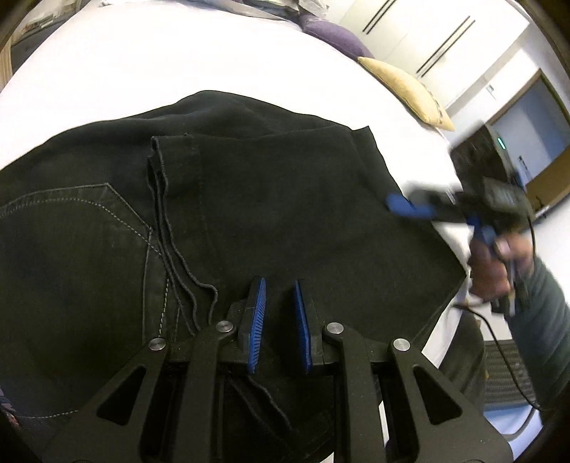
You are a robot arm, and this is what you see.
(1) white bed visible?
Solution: Yes
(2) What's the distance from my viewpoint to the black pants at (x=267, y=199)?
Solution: About 0.143 m
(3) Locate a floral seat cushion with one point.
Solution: I don't see any floral seat cushion in this image.
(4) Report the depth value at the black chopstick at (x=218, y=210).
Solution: I can't see the black chopstick here.
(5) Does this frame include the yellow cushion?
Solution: Yes
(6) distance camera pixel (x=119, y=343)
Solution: About 0.078 m
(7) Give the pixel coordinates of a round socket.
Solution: I can't tell, because I don't see any round socket.
